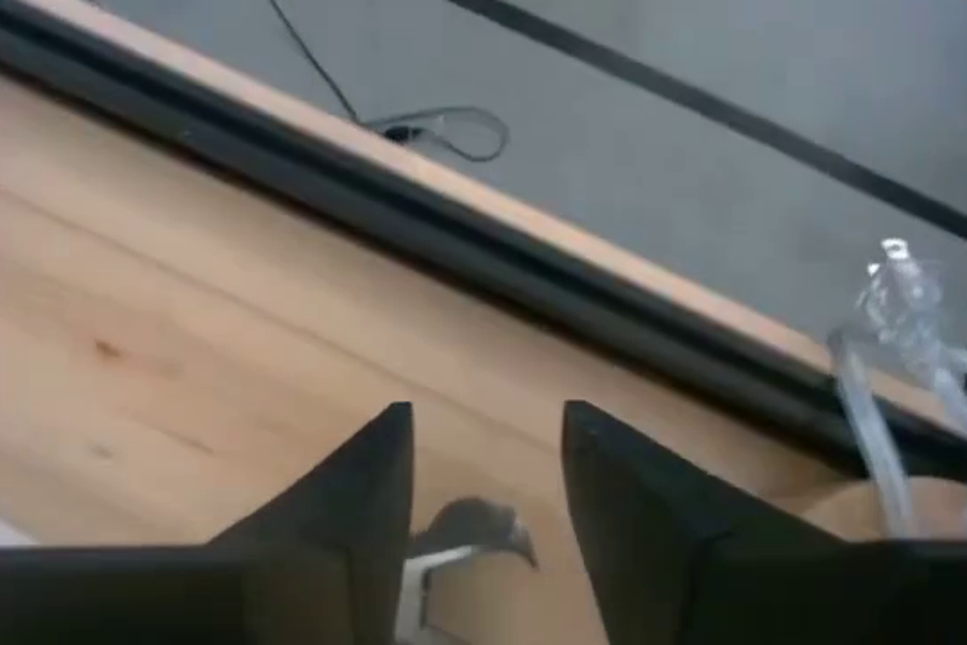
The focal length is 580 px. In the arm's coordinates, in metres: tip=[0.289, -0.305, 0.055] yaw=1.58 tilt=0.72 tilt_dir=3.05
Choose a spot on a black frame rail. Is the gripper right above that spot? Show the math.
Black frame rail: at (631, 323)
Where the gripper would land: (451, 469)
Error right in the image ≈ 0.057 m
Error up in the image ≈ 0.045 m
Image right, in the arm's axes = (cos(yaw), sin(yaw)) = (cos(1.58), sin(1.58)) = (-0.009, 1.000)
Image up, in the arm's axes = (-sin(yaw), cos(yaw)) = (-1.000, -0.009)
Move = error right × image right + error up × image up = 0.057 × (-0.009, 1.000) + 0.045 × (-1.000, -0.009) = (-0.046, 0.057) m
New position = tip + move = (0.289, -0.305) + (-0.046, 0.057) = (0.243, -0.248) m
Distance to move = √((-0.046)² + 0.057²) = 0.073 m
Lined up (within 0.02 m)? 0.073 ≥ 0.02, so no
